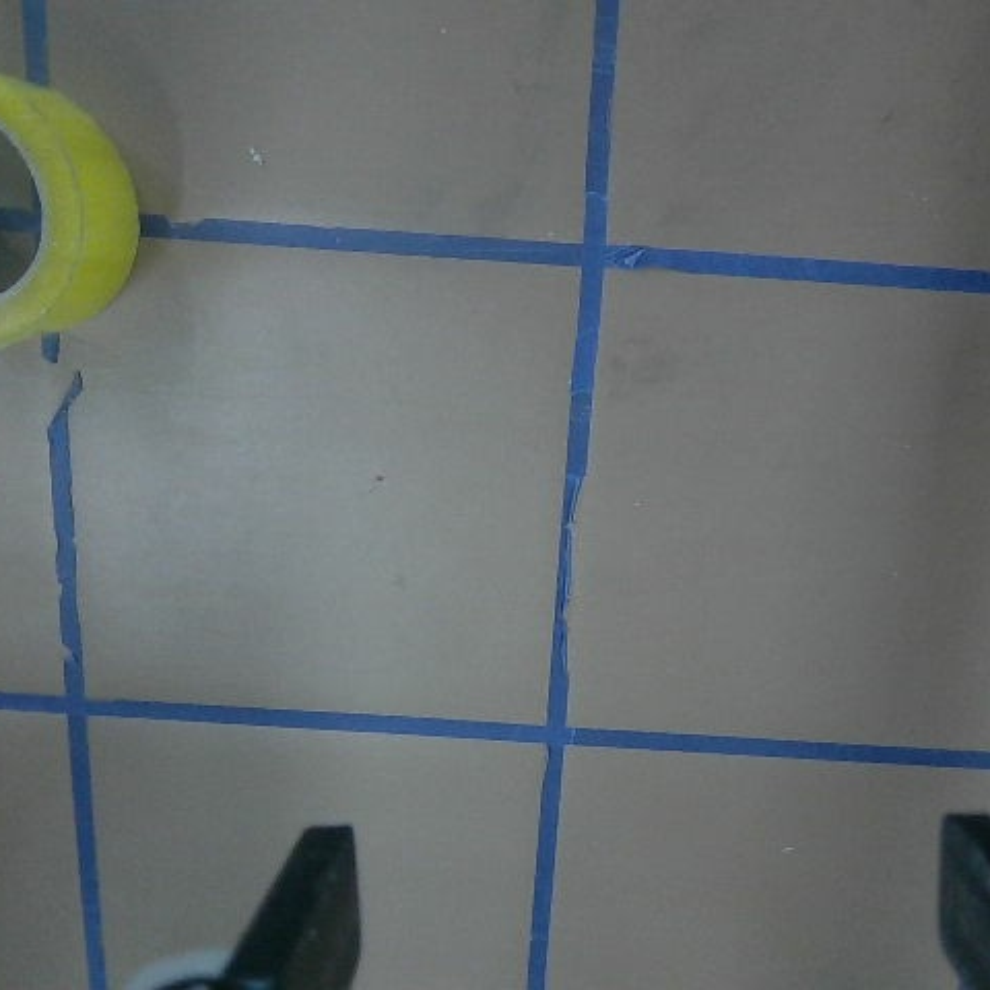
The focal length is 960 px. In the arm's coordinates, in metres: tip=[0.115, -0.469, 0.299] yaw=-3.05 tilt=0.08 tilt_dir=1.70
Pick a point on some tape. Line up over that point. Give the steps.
Tape: pixel (79, 269)
Going straight down, the gripper lands at: (595, 492)
Offset right in the picture ≈ -0.210 m
Offset up in the picture ≈ 0.108 m
Picture right, in the arm's axes = (cos(yaw), sin(yaw)) = (cos(-3.05), sin(-3.05)) = (-0.996, -0.091)
Picture up, in the arm's axes = (-sin(yaw), cos(yaw)) = (0.091, -0.996)
Move = offset right × picture right + offset up × picture up = -0.210 × (-0.996, -0.091) + 0.108 × (0.091, -0.996) = (0.219, -0.088) m
Goal = tip + move = (0.115, -0.469) + (0.219, -0.088) = (0.334, -0.557) m
Distance to move = √(0.219² + (-0.088)²) = 0.236 m
Lined up before the move (within 0.02 m)? 0.236 ≥ 0.02, so no
